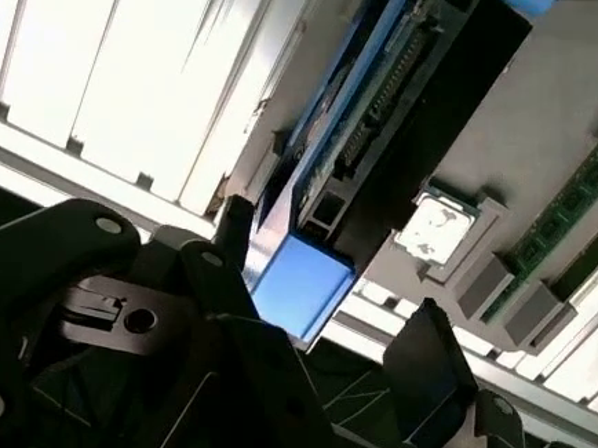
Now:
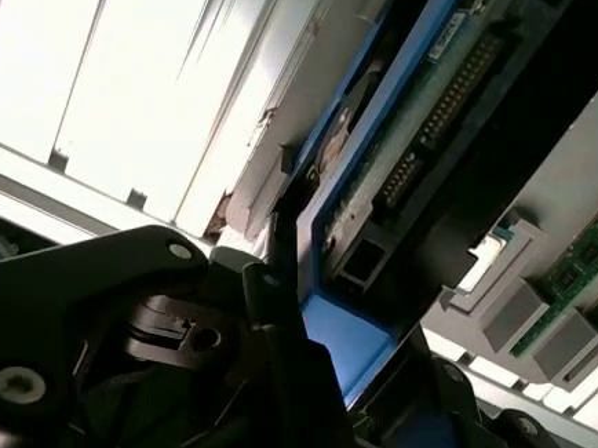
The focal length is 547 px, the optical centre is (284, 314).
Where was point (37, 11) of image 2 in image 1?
[59, 12]
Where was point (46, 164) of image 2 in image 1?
[64, 149]
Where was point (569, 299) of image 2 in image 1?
[531, 270]
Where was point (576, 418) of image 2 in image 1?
[546, 385]
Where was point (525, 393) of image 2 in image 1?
[498, 361]
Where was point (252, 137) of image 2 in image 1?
[248, 124]
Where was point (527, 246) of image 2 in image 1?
[494, 222]
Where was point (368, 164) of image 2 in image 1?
[337, 137]
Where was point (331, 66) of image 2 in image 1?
[317, 61]
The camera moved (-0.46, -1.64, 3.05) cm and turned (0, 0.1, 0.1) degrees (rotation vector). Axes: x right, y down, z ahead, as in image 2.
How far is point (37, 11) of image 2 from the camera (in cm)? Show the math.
Same point in image 1: (59, 12)
Lens distortion: small
With the camera's turn undone = (59, 12) rotated by (0, -0.1, -0.1) degrees = (57, 12)
Parallax in x = 57 - 37 = 20 px
Pixels from centre = 57 - 284 = -227 px
Depth = (focal length * move right - pixels from centre * move ahead) / parallax = (547 * (-0.46) - (-227) * 3.05) / 20 = (-251.62 - (-692.35)) / 20 = 440.73 / 20 = 22.0 cm
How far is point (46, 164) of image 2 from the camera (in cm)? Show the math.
Same point in image 1: (64, 149)
Lens distortion: small
With the camera's turn undone = (64, 149) rotated by (0, -0.1, -0.1) degrees = (63, 149)
Parallax in x = 63 - 46 = 17 px
Pixels from centre = 63 - 284 = -221 px
Depth = (focal length * move right - pixels from centre * move ahead) / parallax = (547 * (-0.46) - (-221) * 3.05) / 17 = (-251.62 - (-674.05)) / 17 = 422.43 / 17 = 24.8 cm
